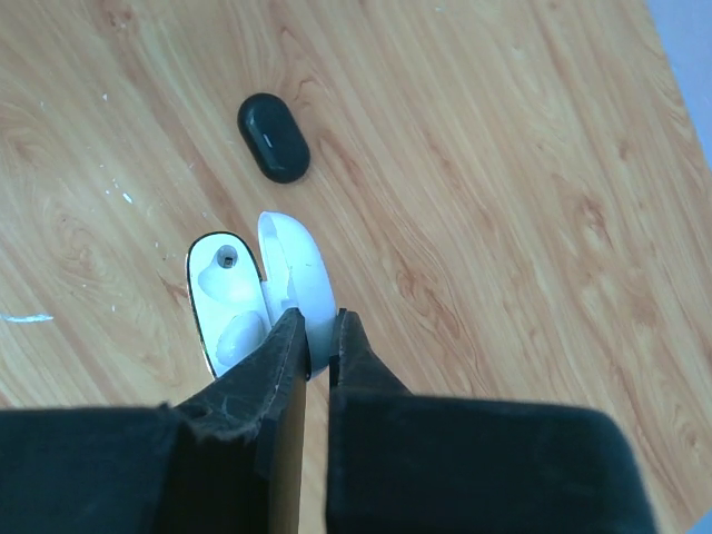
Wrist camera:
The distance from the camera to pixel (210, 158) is 0.345 m.
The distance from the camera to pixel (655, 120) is 0.474 m.
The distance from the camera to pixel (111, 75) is 0.320 m.
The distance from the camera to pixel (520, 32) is 0.420 m.
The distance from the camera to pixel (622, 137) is 0.463 m.
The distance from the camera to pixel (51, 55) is 0.307 m.
